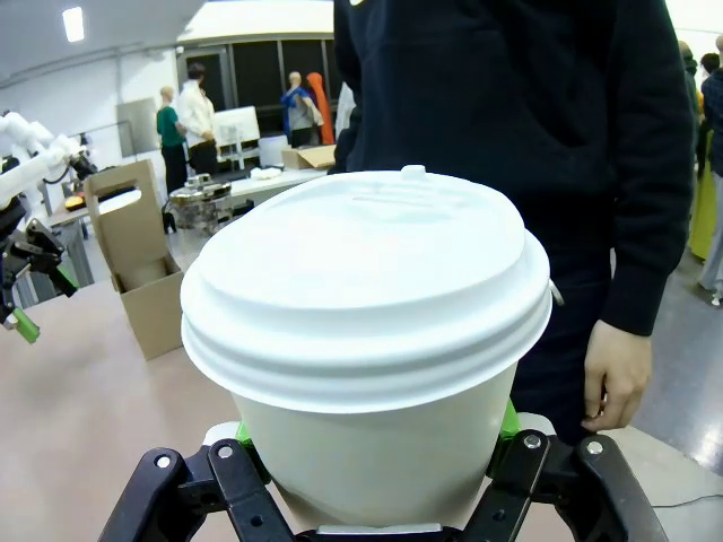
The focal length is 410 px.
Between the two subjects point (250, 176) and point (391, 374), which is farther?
point (250, 176)

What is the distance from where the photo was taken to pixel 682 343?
5.354ft

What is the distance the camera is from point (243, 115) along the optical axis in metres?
4.74

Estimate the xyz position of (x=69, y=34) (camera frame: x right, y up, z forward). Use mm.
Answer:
(-3245, 2743, 3133)

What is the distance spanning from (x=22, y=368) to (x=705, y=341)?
2574 mm

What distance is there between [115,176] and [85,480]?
352 mm

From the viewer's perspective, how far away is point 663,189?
0.28 metres

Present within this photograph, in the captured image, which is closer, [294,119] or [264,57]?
[294,119]

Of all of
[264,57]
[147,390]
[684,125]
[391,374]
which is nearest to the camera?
[391,374]

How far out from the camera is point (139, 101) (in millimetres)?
5112

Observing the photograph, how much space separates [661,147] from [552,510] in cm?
29.9

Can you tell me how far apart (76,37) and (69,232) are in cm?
336.2

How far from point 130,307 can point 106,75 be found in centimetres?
624.5

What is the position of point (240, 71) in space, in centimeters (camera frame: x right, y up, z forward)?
(-191.7, 331.8, 578.4)

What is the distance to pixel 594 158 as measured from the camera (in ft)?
1.02

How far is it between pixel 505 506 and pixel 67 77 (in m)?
6.66

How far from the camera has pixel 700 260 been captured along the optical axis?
98.64 inches

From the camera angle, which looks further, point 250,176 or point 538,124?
point 250,176

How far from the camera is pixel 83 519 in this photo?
0.758 ft

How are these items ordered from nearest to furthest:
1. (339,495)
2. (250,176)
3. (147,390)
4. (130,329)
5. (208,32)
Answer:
(339,495) < (147,390) < (130,329) < (250,176) < (208,32)

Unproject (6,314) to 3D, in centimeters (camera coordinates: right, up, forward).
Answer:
(-35.6, -3.4, 30.1)

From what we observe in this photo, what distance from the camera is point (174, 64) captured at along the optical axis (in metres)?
5.23

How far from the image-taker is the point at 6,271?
0.32 meters
